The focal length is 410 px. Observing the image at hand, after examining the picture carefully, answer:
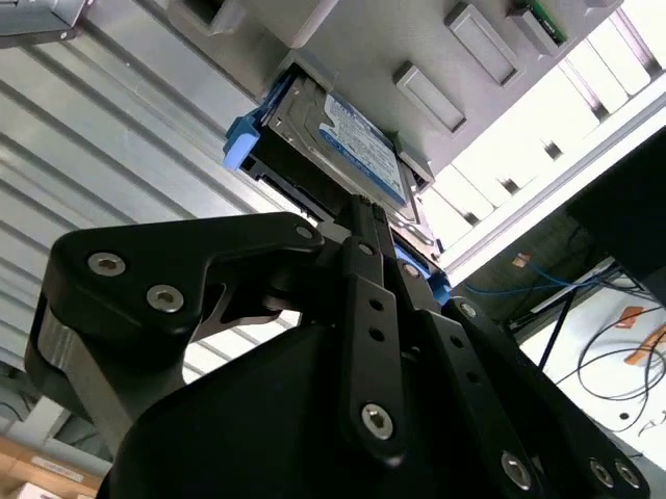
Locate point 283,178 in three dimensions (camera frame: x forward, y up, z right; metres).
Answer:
(0.165, 0.028, -0.019)

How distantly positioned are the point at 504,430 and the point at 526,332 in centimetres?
136.9

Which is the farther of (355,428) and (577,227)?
(577,227)

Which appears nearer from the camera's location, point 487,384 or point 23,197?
point 487,384

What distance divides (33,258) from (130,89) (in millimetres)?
198

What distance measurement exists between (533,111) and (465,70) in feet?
0.209

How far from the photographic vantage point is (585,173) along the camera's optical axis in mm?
320

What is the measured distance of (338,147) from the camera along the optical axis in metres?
0.194

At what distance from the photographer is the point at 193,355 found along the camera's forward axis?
0.438 m

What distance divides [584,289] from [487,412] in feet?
4.519

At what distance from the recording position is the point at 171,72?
0.954 feet

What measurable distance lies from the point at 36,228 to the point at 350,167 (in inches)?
12.76

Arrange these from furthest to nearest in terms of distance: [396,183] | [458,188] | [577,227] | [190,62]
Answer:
[577,227], [458,188], [190,62], [396,183]

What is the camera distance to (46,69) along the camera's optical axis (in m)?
0.292

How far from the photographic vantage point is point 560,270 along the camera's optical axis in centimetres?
133.0

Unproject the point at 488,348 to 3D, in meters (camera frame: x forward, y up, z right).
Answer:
(0.106, -0.026, 0.041)

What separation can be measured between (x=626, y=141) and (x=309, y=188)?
27.5 cm

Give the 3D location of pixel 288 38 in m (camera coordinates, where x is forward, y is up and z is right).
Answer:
(0.147, 0.075, -0.016)

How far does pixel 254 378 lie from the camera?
71 millimetres

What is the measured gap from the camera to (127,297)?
0.232ft

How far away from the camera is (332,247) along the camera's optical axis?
122 mm

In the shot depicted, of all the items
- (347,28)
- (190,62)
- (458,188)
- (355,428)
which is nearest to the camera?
(355,428)

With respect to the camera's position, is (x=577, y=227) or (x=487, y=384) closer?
(x=487, y=384)
